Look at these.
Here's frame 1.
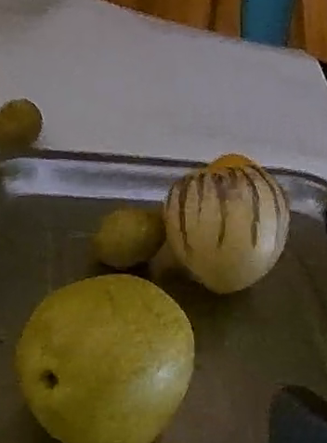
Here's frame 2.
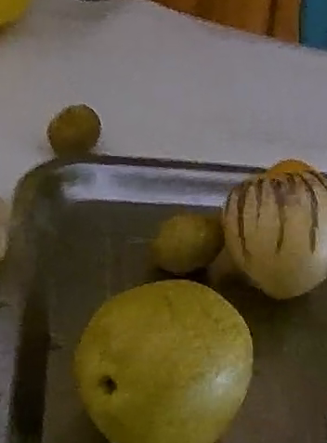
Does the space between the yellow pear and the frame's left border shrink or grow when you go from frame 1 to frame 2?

grow

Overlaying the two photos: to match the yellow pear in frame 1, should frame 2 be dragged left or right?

left

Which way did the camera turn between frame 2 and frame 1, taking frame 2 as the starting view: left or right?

right

